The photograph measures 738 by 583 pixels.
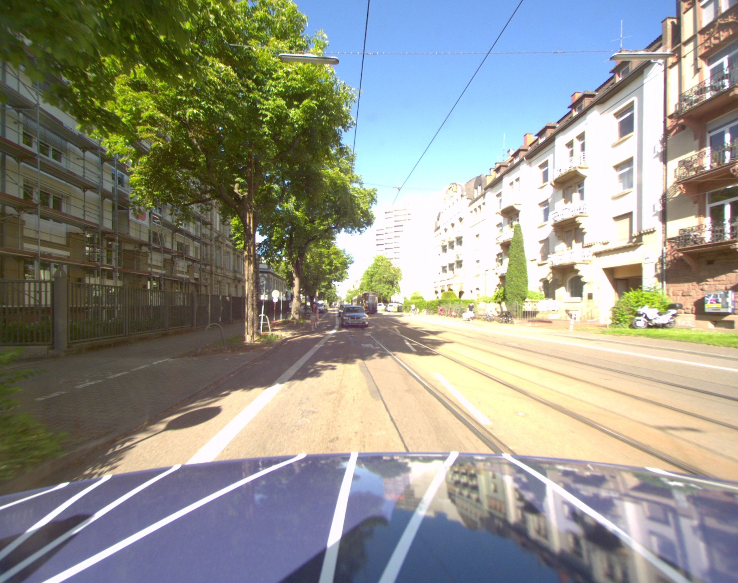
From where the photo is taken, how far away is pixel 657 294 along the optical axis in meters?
17.0

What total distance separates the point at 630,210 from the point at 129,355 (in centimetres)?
2750

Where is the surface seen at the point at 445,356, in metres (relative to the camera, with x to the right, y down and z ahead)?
(2.34, 2.03, 9.24)

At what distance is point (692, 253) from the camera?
16009 mm

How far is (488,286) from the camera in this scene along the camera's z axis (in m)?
36.9

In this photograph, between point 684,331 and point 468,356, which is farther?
point 684,331

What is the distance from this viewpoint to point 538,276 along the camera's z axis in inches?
1120

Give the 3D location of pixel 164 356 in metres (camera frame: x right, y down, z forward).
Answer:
(-6.26, 1.97, 8.61)

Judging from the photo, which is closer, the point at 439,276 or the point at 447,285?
the point at 447,285

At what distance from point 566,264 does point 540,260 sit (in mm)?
5425

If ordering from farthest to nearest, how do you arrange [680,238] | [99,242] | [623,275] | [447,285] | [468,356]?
[447,285] > [623,275] > [99,242] > [680,238] > [468,356]

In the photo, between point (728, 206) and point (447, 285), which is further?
point (447, 285)

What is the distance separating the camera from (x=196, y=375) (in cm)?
678

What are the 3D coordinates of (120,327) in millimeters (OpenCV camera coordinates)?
(-8624, 1274, 9771)

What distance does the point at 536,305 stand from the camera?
28492 mm

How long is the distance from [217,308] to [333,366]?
13.3m

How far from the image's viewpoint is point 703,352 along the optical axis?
414 inches

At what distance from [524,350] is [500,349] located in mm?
747

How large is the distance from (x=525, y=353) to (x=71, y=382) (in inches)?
472

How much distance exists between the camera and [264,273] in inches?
2278

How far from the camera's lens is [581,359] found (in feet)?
29.7

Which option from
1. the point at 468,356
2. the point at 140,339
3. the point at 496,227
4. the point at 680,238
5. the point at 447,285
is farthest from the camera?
the point at 447,285

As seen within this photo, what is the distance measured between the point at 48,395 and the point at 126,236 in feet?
49.9
